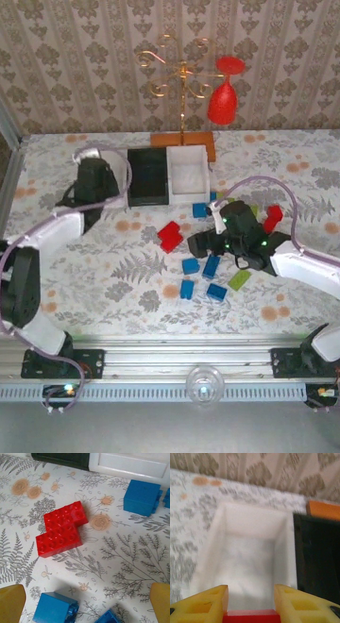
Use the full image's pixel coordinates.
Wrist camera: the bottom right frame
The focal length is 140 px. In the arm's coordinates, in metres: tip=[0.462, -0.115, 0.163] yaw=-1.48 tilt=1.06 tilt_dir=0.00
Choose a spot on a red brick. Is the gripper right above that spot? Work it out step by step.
Red brick: pixel (252, 619)
Spot straight below the gripper: (238, 616)
Offset right in the picture ≈ -0.003 m
Offset up in the picture ≈ -0.017 m
Picture right, in the arm's axes = (cos(yaw), sin(yaw)) = (cos(-1.48), sin(-1.48)) = (0.091, -0.996)
Picture up, in the arm's axes = (-sin(yaw), cos(yaw)) = (0.996, 0.091)
Move = offset right * picture right + offset up * picture up = -0.003 * (0.091, -0.996) + (-0.017) * (0.996, 0.091) = (-0.017, 0.001) m
New position = tip + move = (0.462, -0.115) + (-0.017, 0.001) = (0.445, -0.114) m
Length of the move = sqrt((-0.017)^2 + 0.001^2) = 0.017 m
Lined up (within 0.02 m)? 0.017 < 0.02, so yes
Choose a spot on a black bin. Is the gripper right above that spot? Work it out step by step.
Black bin: pixel (327, 561)
Spot straight below the gripper: (238, 616)
Offset right in the picture ≈ 0.171 m
Offset up in the picture ≈ 0.093 m
Picture right, in the arm's axes = (cos(yaw), sin(yaw)) = (cos(-1.48), sin(-1.48)) = (0.091, -0.996)
Picture up, in the arm's axes = (-sin(yaw), cos(yaw)) = (0.996, 0.091)
Move = offset right * picture right + offset up * picture up = 0.171 * (0.091, -0.996) + 0.093 * (0.996, 0.091) = (0.108, -0.162) m
New position = tip + move = (0.462, -0.115) + (0.108, -0.162) = (0.570, -0.277) m
Length of the move = sqrt(0.108^2 + (-0.162)^2) = 0.195 m
Lined up (within 0.02 m)? 0.195 >= 0.02, so no
